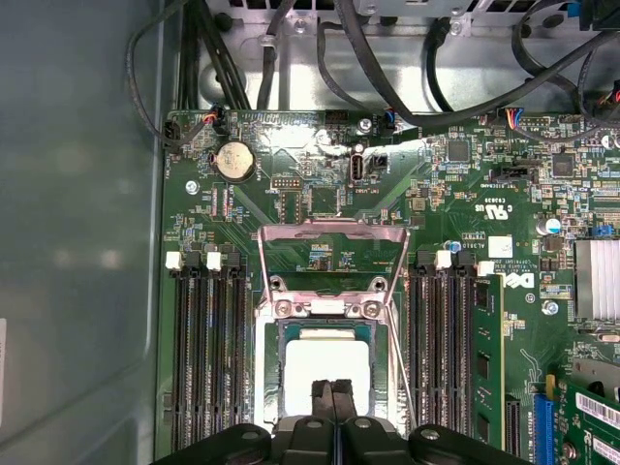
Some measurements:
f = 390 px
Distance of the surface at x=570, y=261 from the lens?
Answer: 21.0 centimetres, roughly.
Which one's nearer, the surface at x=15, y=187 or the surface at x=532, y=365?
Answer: That's the surface at x=15, y=187.
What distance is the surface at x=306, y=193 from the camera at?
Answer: Depth: 21.3 centimetres.
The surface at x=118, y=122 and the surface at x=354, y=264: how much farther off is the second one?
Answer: That's about 4.2 centimetres.
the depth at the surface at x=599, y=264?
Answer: Around 20.1 centimetres.
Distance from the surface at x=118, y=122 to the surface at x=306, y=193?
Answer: My estimate is 9.8 centimetres.
